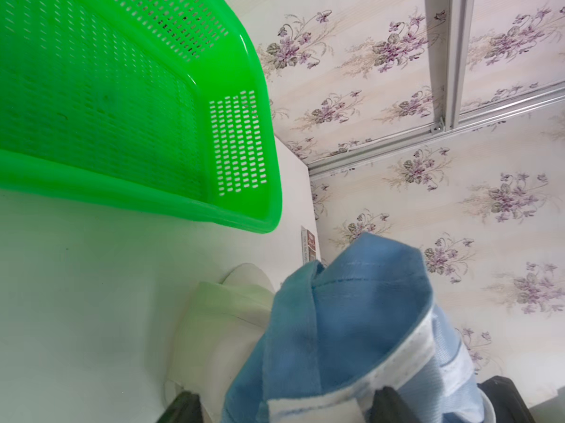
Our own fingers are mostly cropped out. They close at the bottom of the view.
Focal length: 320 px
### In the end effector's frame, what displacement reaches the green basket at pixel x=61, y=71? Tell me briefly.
I'd say 197mm left, 74mm up and 238mm forward.

